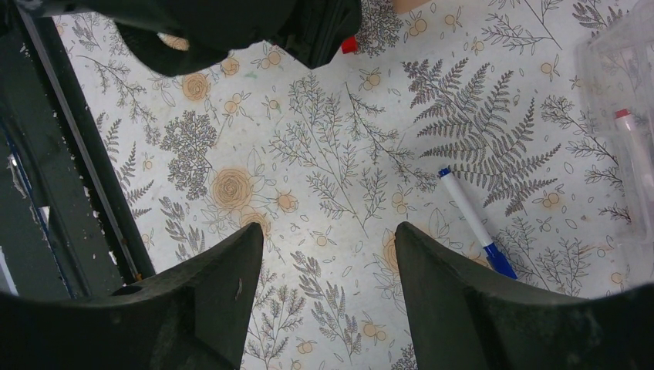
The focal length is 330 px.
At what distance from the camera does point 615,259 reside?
26.3 cm

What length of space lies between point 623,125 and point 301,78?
25.6 centimetres

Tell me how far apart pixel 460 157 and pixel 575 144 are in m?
0.090

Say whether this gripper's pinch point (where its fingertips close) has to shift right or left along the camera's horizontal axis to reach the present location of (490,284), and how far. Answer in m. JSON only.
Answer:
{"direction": "right", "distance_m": 0.038}

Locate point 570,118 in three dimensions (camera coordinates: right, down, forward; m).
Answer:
(0.194, -0.057, 0.267)

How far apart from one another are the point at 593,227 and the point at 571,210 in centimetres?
2.1

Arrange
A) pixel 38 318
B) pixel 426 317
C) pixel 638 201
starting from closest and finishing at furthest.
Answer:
pixel 38 318 < pixel 426 317 < pixel 638 201

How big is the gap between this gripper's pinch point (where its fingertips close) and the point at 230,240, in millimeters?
47

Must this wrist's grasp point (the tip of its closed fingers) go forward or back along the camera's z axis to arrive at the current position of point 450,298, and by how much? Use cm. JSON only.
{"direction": "back", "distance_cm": 6.8}

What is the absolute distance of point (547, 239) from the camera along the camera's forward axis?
0.888 ft

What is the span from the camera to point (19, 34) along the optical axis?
351mm

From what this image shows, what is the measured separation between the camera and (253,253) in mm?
131

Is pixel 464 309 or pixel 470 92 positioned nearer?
pixel 464 309

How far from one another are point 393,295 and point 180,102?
0.270 m

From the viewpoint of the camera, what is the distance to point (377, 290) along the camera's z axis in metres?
0.293

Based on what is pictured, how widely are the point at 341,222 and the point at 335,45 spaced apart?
14.5 cm

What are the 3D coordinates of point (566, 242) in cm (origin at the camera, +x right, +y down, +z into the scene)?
(19.2, 4.4, 26.8)

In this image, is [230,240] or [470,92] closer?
[230,240]

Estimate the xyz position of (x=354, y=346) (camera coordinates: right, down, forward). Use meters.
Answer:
(0.022, 0.141, 0.297)

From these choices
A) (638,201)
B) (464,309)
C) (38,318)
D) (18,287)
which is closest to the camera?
(38,318)

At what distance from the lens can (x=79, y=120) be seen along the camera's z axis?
1.123 ft

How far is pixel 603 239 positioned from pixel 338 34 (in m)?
0.262

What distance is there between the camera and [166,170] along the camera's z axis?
1.067ft

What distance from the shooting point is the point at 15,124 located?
35.2 cm

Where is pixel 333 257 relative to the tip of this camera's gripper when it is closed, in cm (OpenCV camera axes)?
(0.4, 4.3, 15.0)

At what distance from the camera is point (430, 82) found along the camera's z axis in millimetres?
285

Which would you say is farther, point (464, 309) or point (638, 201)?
point (638, 201)
